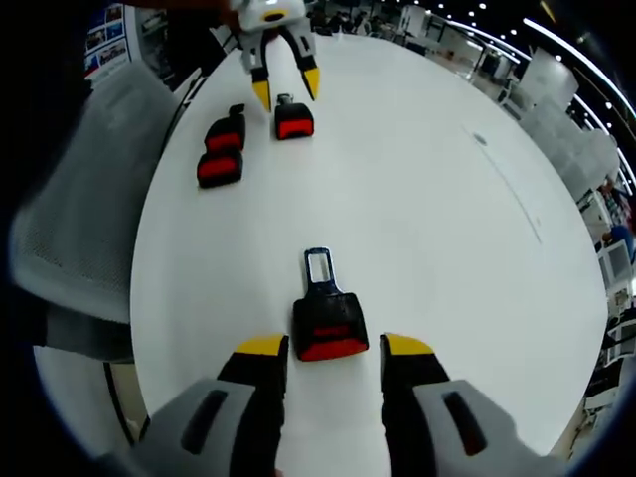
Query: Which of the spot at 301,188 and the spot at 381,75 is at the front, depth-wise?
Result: spot at 301,188
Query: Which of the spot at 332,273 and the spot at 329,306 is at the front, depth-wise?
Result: spot at 329,306
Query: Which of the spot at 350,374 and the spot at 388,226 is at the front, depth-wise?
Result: spot at 350,374
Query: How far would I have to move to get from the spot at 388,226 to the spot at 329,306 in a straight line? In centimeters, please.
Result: 10.7
